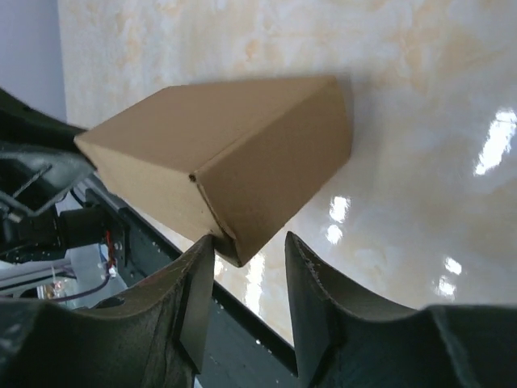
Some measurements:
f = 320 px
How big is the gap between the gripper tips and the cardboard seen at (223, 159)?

44 mm

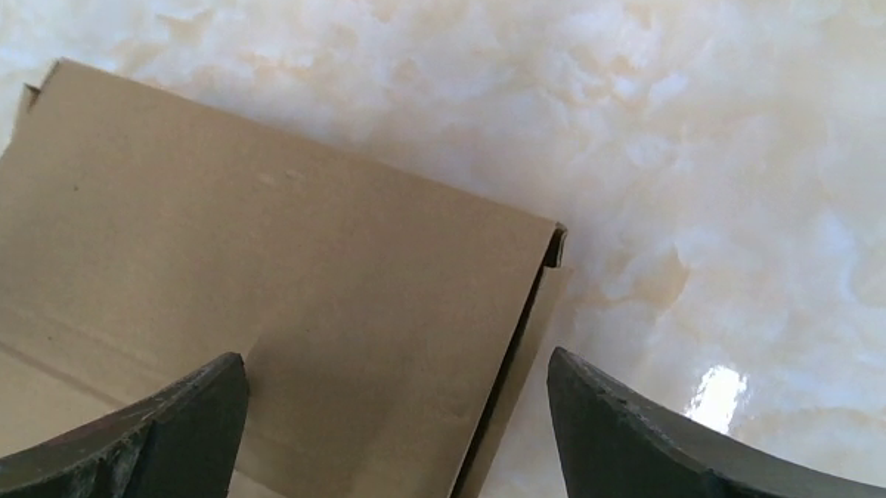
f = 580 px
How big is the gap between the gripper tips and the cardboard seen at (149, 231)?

84 mm

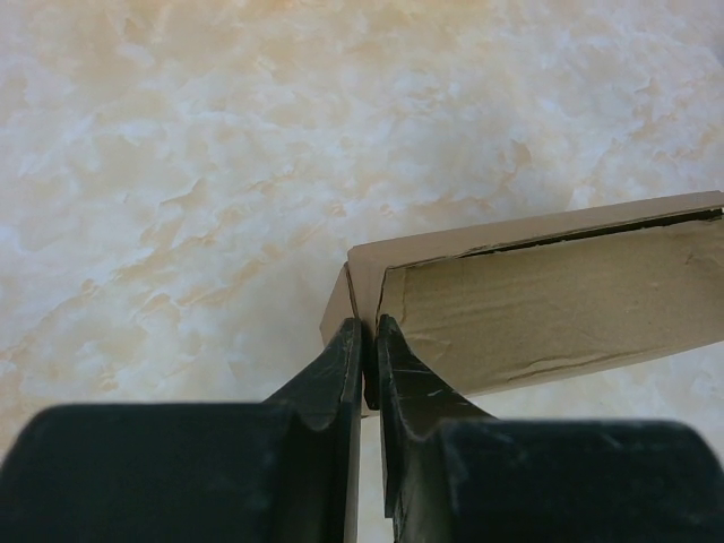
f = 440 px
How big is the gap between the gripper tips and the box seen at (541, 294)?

65 mm

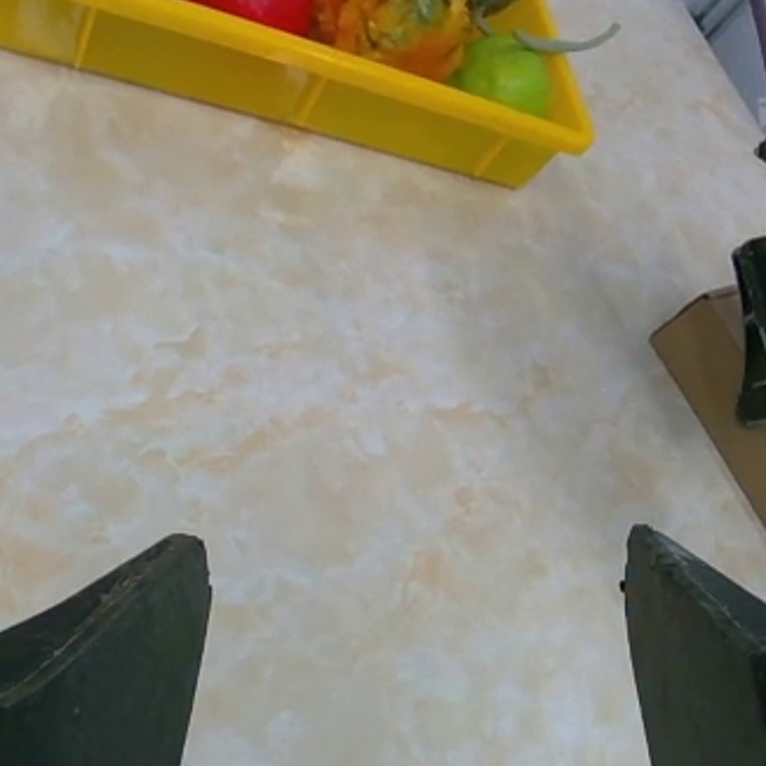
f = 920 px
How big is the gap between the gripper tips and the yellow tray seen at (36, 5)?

401 mm

